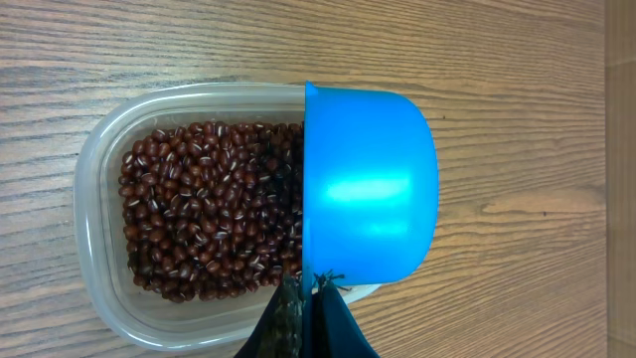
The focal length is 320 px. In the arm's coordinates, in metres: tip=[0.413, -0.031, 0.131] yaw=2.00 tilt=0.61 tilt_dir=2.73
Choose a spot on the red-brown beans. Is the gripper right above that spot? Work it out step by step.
Red-brown beans: pixel (204, 214)
Going straight down, the gripper lands at: (243, 239)
Gap right in the picture ≈ -0.019 m
Gap up in the picture ≈ 0.014 m
Picture right, in the arm's axes = (cos(yaw), sin(yaw)) = (cos(2.00), sin(2.00)) = (-0.416, 0.909)
Picture up, in the arm's axes = (-sin(yaw), cos(yaw)) = (-0.909, -0.416)
Move = gap right · picture right + gap up · picture up = -0.019 · (-0.416, 0.909) + 0.014 · (-0.909, -0.416) = (-0.005, -0.023) m
Goal = tip + move = (0.413, -0.031) + (-0.005, -0.023) = (0.408, -0.054) m
Distance to move = √((-0.005)² + (-0.023)²) = 0.024 m
Lined up (within 0.02 m)? 0.024 ≥ 0.02, so no
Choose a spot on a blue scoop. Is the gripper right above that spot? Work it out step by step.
Blue scoop: pixel (369, 184)
Going straight down, the gripper lands at: (243, 239)
Gap right in the picture ≈ 0.019 m
Gap up in the picture ≈ 0.033 m
Picture right, in the arm's axes = (cos(yaw), sin(yaw)) = (cos(2.00), sin(2.00)) = (-0.416, 0.909)
Picture up, in the arm's axes = (-sin(yaw), cos(yaw)) = (-0.909, -0.416)
Move = gap right · picture right + gap up · picture up = 0.019 · (-0.416, 0.909) + 0.033 · (-0.909, -0.416) = (-0.038, 0.004) m
Goal = tip + move = (0.413, -0.031) + (-0.038, 0.004) = (0.375, -0.027) m
Distance to move = √((-0.038)² + 0.004²) = 0.038 m
Lined up (within 0.02 m)? 0.038 ≥ 0.02, so no
